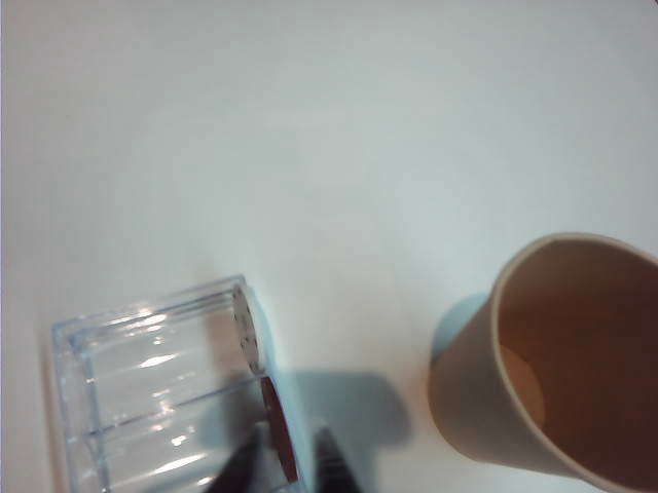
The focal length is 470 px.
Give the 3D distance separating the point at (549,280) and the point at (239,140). It's about 0.173 metres.
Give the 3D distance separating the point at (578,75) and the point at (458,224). Roughly 0.155 metres in a straight line.
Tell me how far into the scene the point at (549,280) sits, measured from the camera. About 0.169 metres.
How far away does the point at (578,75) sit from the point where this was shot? Its depth is about 0.316 metres.
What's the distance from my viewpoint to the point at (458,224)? Somewhere near 0.253 metres.
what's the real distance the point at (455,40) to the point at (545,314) Just about 0.209 metres.
